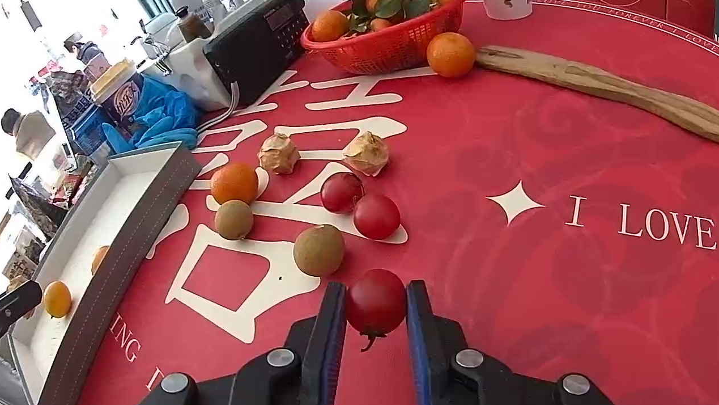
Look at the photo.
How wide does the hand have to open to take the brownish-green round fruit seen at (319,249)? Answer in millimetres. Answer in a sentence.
The brownish-green round fruit seen at (319,249) measures 26 mm across.

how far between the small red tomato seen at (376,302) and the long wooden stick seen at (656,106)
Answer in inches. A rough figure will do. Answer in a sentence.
Measured point to point, the small red tomato seen at (376,302) and the long wooden stick seen at (656,106) are 8 in apart.

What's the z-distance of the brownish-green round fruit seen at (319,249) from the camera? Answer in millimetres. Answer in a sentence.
The distance between the lens and the brownish-green round fruit seen at (319,249) is 164 mm.

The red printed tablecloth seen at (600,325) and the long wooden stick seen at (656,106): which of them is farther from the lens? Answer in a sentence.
In terms of distance to the camera, between the red printed tablecloth seen at (600,325) and the long wooden stick seen at (656,106) the larger belongs to the long wooden stick.

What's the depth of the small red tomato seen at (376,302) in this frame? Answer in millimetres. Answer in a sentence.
The camera is separated from the small red tomato seen at (376,302) by 111 mm.

